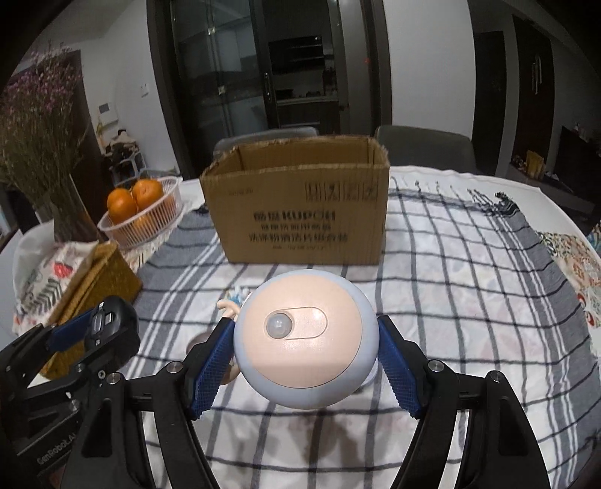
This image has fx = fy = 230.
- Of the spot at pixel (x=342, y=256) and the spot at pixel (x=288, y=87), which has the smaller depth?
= spot at pixel (x=342, y=256)
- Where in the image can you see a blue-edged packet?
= blue-edged packet not found
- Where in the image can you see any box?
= (x=297, y=211)
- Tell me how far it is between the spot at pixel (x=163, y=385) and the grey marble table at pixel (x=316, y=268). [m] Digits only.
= can't see any grey marble table
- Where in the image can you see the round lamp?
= (x=304, y=339)
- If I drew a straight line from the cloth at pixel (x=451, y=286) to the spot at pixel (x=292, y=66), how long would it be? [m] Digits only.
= 3.684
